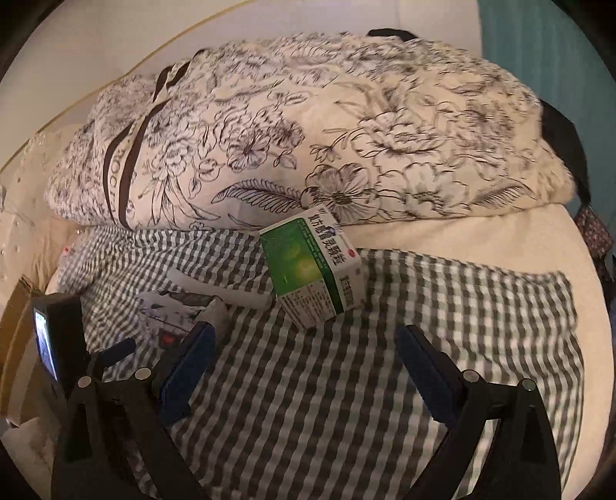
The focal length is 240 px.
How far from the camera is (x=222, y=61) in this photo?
43.6cm

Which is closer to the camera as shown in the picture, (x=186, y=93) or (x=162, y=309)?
(x=162, y=309)

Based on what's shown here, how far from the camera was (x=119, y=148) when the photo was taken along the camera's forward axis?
15.14 inches

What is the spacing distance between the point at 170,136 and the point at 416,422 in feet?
1.836

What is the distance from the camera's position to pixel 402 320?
20.8cm

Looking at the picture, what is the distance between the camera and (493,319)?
0.185m

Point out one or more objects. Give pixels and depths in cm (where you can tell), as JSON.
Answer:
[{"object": "teal curtain", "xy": [546, 42]}, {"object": "tissue pack", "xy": [176, 309], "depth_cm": 22.5}]

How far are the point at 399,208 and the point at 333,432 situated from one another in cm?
26.4

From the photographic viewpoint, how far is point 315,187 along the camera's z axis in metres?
0.297

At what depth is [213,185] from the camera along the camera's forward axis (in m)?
0.319

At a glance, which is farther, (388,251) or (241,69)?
(241,69)

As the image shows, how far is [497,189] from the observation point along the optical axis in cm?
24.5

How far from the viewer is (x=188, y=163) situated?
33.2 centimetres

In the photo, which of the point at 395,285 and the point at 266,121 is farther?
the point at 266,121

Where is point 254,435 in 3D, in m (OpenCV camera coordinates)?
(-0.050, 0.166, 0.173)

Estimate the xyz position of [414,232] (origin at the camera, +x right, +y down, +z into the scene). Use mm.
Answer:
(140, -34, 290)

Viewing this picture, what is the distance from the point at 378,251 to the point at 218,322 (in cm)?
19.6

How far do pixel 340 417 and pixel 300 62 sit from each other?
0.540 metres
